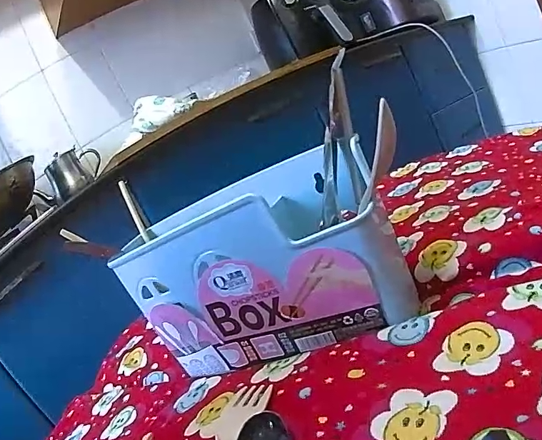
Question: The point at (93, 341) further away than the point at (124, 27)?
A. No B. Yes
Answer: A

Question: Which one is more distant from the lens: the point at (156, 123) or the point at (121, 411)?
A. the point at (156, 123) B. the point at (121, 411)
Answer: A

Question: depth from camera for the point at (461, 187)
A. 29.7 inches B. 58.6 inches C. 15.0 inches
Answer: C

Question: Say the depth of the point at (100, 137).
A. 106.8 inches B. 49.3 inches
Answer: B

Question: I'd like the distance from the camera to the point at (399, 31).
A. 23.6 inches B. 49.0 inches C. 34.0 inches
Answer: B

